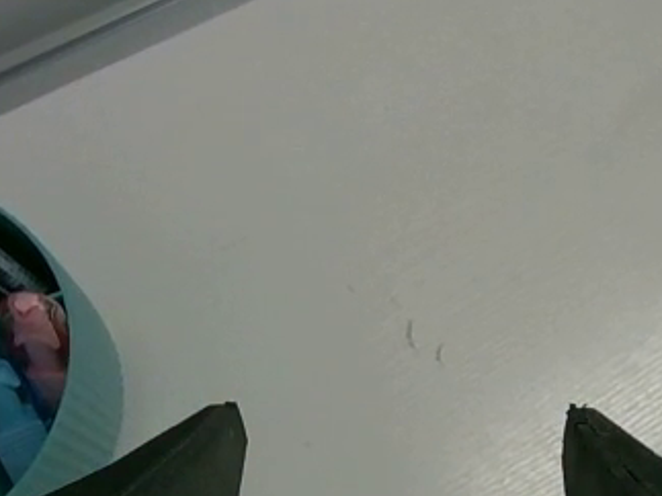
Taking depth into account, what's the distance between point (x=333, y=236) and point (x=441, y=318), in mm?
about 70 mm

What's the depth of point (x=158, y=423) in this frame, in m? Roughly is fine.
about 0.38 m

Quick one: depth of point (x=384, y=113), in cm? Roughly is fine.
about 45 cm

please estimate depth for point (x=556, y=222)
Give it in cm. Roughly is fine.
about 42 cm

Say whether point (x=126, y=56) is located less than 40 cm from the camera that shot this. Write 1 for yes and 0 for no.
0

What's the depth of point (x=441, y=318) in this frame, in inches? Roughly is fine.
about 16 in

